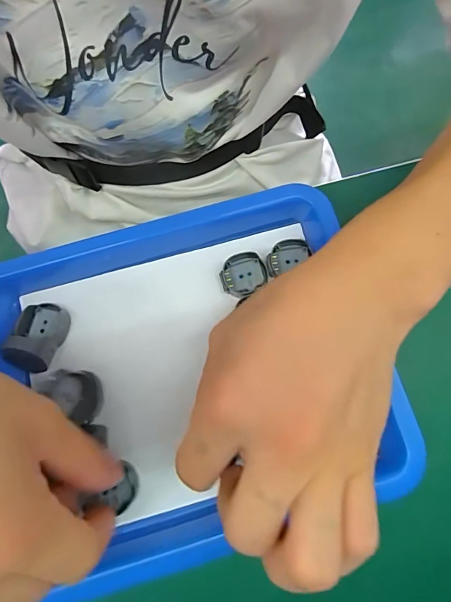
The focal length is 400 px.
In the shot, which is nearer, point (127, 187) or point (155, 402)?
point (155, 402)

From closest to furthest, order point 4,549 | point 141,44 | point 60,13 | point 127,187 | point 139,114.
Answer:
point 4,549, point 60,13, point 141,44, point 139,114, point 127,187

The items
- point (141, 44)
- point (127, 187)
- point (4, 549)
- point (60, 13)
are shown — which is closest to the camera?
point (4, 549)

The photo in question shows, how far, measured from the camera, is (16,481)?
14.7 cm

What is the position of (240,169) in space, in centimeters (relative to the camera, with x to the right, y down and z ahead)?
(1.4, -11.5, 33.7)

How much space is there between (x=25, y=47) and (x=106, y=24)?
43 mm

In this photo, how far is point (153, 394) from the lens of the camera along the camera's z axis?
9.61 inches

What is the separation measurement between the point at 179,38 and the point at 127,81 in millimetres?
38

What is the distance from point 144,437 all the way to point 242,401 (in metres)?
0.110

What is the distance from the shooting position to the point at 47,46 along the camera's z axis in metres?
0.195

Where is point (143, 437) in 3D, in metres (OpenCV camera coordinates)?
(-0.046, 0.075, 0.237)

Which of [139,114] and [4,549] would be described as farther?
[139,114]

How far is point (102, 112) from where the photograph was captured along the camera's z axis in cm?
23.1

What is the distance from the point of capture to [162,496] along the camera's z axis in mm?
228

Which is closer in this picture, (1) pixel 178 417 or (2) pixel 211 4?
(2) pixel 211 4

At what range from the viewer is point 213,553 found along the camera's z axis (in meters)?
0.225

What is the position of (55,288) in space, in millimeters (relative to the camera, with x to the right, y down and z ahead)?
(-104, -9, 248)

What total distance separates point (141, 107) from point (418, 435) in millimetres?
239

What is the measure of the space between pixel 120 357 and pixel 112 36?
0.593ft

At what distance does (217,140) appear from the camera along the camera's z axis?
0.284 meters

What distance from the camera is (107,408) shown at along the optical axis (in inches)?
9.46

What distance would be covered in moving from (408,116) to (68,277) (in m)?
0.957

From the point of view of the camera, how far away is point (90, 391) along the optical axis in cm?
22.5
